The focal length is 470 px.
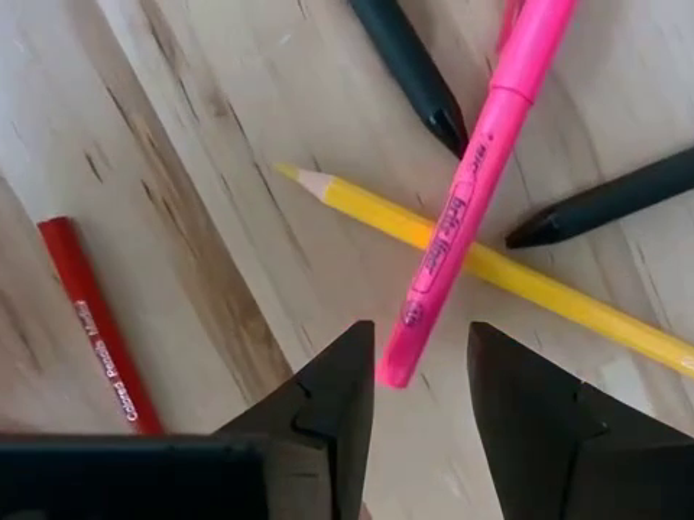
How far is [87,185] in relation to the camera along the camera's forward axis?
0.129 m

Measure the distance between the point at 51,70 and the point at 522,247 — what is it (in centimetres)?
13.0

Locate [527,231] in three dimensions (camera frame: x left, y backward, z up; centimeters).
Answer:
(-4.6, -11.6, 0.7)

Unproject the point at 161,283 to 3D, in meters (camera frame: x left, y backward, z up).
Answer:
(0.050, -0.132, -0.007)

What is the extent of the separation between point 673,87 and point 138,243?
0.145 metres

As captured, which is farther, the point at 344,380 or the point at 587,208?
the point at 587,208

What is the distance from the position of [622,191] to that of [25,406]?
0.174 metres

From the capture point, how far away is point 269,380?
0.438ft

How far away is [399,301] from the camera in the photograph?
0.416 feet

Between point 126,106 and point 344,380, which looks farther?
point 126,106

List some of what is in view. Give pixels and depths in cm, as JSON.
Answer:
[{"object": "red pencil", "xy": [93, 325], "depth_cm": 13.1}, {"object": "pink pen", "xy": [477, 172], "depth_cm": 10.7}, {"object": "yellow pencil", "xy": [573, 312], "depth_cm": 12.0}]

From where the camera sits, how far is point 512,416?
76mm

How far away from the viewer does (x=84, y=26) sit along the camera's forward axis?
12.2 cm

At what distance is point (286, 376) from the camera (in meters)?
0.133

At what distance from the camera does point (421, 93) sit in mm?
113

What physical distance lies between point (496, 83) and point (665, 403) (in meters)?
0.102

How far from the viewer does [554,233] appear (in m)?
0.114

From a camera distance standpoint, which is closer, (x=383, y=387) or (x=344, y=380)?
(x=344, y=380)
